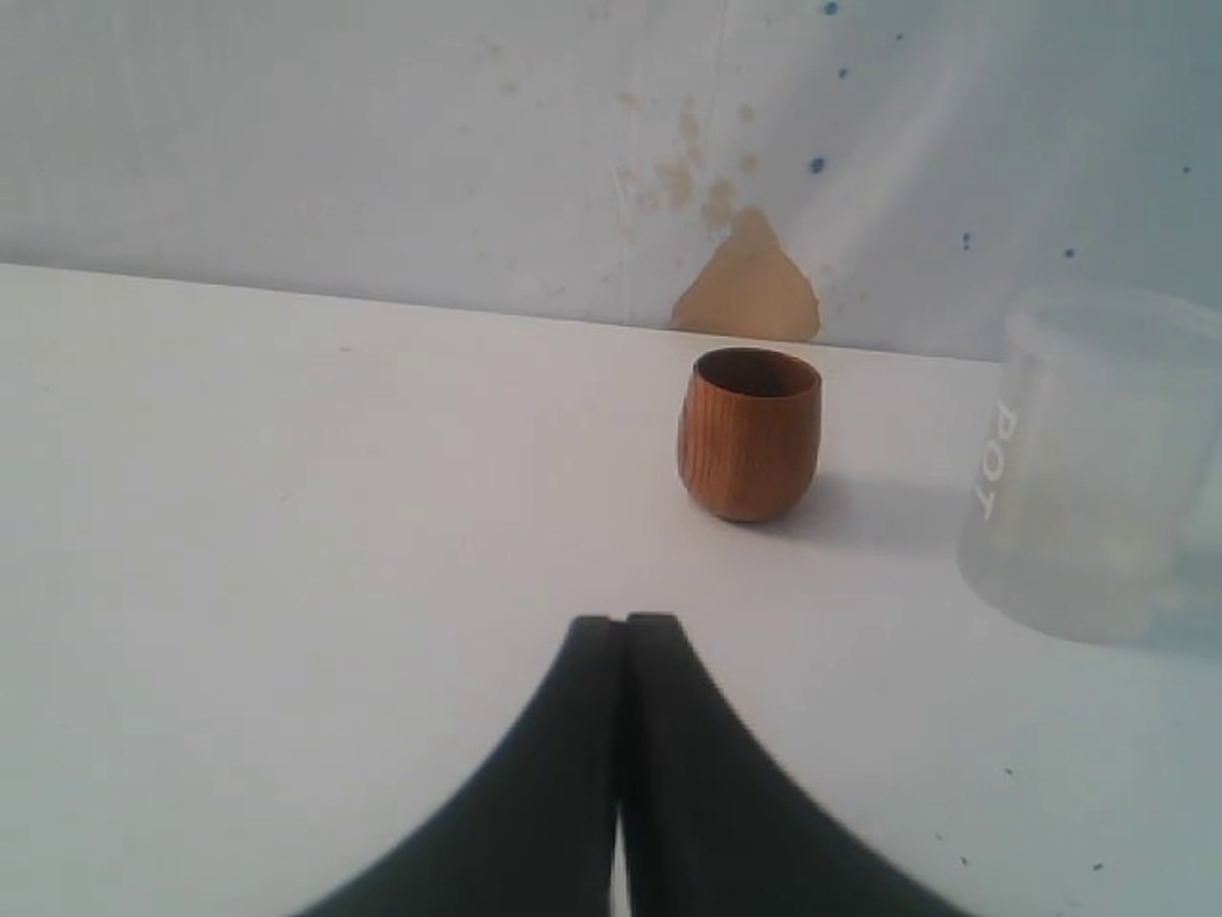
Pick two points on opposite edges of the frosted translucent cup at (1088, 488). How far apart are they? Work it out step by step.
True size ~ 15.8 cm
Edges: (1057, 635), (1131, 291)
Size in the image = sqrt((1131 - 1057)**2 + (635 - 291)**2) = 352 px
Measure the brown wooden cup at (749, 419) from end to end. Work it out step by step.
True size ~ 9.7 cm
Edges: (749, 348), (749, 520)
Size in the image = 520 - 348 = 172 px
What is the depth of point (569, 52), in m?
0.616
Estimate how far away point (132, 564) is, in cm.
41.9
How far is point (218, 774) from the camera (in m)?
0.323
